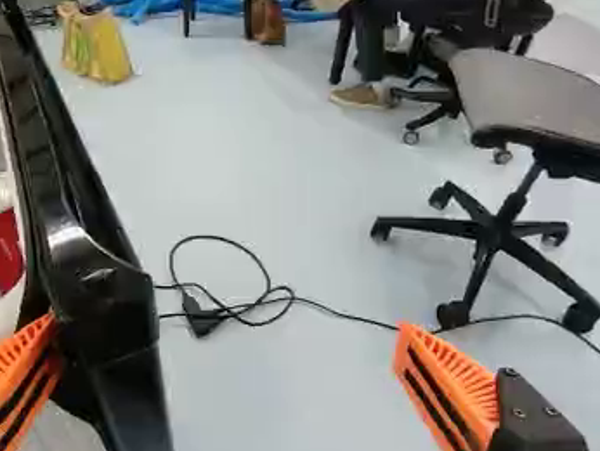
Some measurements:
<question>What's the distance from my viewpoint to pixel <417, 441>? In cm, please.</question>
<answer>approximately 94.1cm</answer>
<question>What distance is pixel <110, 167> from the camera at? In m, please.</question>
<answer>approximately 1.566m</answer>
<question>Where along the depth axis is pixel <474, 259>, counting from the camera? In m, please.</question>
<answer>approximately 1.449m</answer>
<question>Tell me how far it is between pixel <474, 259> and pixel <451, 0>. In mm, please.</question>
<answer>approximately 1033mm</answer>
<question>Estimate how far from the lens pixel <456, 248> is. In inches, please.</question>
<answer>approximately 58.7in</answer>
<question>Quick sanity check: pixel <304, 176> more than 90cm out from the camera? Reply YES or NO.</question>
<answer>YES</answer>
